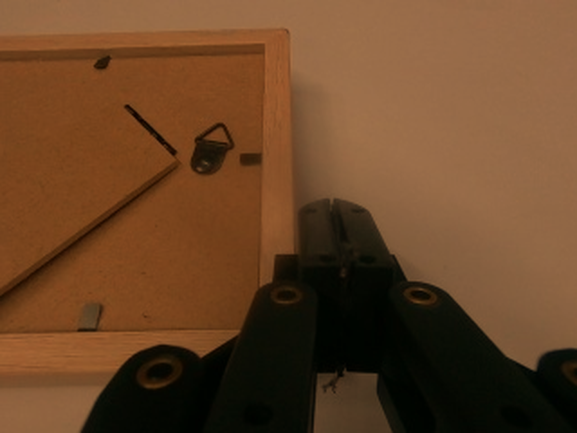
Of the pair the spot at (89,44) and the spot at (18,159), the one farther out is the spot at (89,44).
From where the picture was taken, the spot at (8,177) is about 11.8 cm away.
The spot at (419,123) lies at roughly 16.3 cm from the camera.
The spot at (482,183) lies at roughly 14.8 cm from the camera.
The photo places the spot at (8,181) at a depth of 11.7 cm.
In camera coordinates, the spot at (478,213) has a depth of 14.1 cm.
